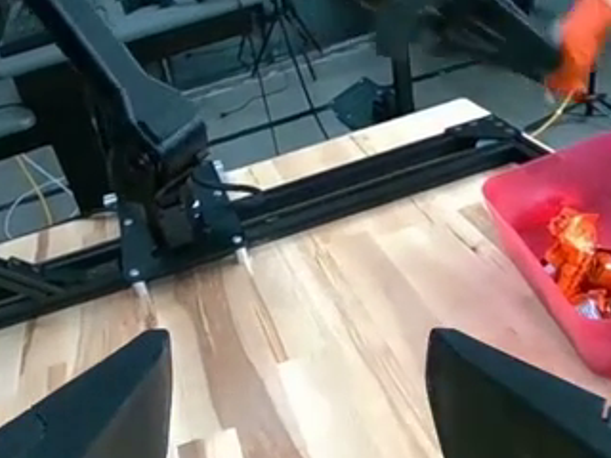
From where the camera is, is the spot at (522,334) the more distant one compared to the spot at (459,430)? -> yes
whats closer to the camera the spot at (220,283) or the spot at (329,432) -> spot at (329,432)
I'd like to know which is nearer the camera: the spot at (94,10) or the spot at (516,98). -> spot at (94,10)
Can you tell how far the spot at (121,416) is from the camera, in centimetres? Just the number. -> 7.2
